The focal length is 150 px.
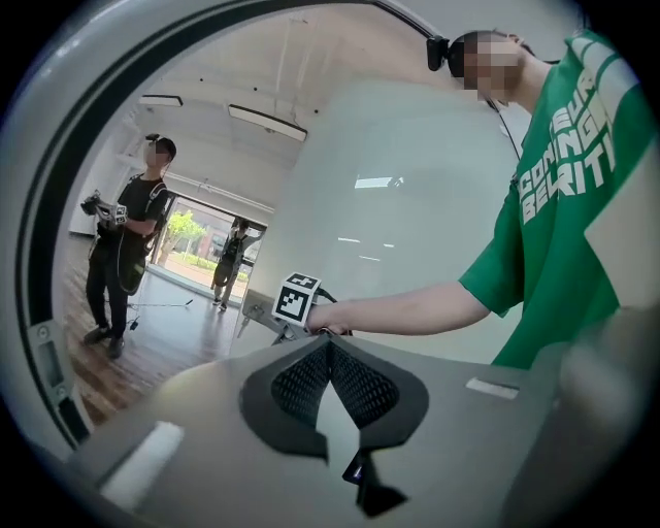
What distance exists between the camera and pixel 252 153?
2.602 metres

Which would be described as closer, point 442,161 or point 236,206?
point 442,161

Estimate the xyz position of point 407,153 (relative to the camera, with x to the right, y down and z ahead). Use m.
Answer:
(0.486, -0.683, 0.809)

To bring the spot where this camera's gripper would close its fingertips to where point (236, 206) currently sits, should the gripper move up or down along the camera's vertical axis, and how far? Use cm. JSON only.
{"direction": "up", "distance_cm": 117.1}

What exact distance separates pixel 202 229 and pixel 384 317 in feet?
12.604

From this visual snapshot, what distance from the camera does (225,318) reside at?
209.9 centimetres

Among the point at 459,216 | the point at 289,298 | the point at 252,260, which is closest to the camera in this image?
the point at 289,298

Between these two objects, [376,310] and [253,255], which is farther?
[253,255]

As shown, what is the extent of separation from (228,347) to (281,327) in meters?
1.806

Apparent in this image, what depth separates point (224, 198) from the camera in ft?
8.903

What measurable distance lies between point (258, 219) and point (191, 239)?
157.0 cm

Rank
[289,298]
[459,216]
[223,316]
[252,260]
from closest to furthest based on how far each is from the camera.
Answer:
[289,298] < [459,216] < [223,316] < [252,260]

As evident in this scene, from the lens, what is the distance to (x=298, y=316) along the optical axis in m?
0.269

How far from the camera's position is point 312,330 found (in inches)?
11.34

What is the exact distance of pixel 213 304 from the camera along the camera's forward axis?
231.3cm

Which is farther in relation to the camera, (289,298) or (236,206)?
(236,206)

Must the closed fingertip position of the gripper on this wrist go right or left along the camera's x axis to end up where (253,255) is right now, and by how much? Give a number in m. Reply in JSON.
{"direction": "left", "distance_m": 1.614}

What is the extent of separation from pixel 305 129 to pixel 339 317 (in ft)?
8.334

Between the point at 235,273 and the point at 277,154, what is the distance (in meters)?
2.535

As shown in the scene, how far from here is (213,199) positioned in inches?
103.56

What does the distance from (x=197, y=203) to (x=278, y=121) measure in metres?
2.503

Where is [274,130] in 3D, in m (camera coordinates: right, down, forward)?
(-0.787, -1.843, 1.744)

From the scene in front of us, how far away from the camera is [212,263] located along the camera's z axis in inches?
112.15

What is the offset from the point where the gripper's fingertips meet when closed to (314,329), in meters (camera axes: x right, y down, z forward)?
(-0.041, 0.080, 0.178)

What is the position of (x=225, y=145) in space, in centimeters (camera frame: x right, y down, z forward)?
(-214.8, -235.2, 238.1)

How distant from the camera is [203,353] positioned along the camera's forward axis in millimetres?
1168

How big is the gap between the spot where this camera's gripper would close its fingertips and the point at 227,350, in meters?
1.991
